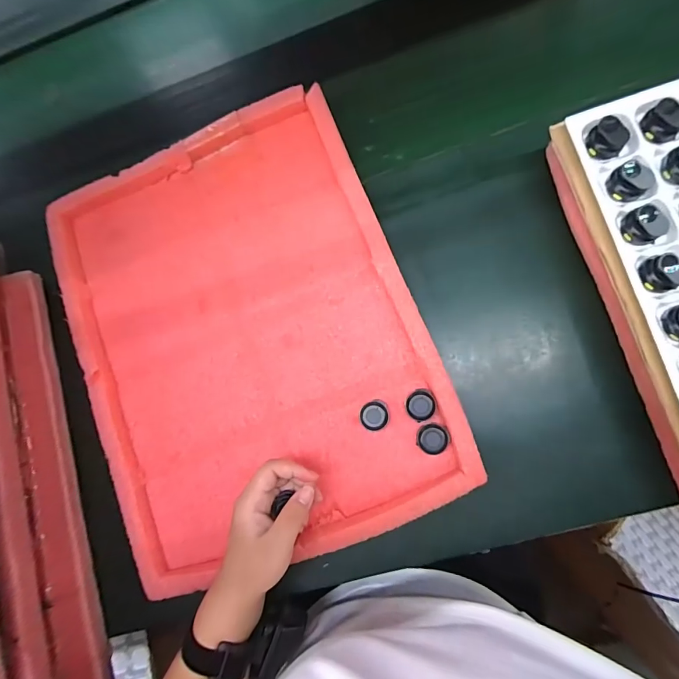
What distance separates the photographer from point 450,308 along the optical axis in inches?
16.52

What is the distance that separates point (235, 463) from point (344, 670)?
0.206 m

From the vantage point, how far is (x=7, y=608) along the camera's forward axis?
0.329 meters

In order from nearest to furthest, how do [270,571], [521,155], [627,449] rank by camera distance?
[270,571] < [627,449] < [521,155]

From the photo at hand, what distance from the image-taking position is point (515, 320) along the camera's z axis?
40.9cm

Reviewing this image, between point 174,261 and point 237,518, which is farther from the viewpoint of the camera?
point 174,261

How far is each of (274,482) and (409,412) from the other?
0.143 meters

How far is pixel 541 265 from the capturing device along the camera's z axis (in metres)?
0.405

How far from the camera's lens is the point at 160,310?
44.2cm

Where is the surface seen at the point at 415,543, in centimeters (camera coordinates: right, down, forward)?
(8.1, 21.7, 40.8)

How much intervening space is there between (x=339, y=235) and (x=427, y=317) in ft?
0.429

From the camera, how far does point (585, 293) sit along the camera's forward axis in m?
0.390

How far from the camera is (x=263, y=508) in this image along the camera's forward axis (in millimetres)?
337

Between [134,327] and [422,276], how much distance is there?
1.093 feet

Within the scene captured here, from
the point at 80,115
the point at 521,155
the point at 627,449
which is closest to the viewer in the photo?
the point at 627,449

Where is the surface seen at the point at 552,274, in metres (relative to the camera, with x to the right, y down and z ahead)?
(0.222, -0.068, 0.401)

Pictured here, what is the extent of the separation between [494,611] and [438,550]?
95mm

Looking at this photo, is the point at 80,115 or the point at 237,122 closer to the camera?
the point at 237,122

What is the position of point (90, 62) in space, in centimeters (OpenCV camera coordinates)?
(-45.4, -50.5, 70.1)

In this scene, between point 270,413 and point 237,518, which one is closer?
point 237,518

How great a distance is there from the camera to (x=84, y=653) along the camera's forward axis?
1.288 ft

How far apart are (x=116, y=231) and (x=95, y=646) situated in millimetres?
460

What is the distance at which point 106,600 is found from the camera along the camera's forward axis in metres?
0.436
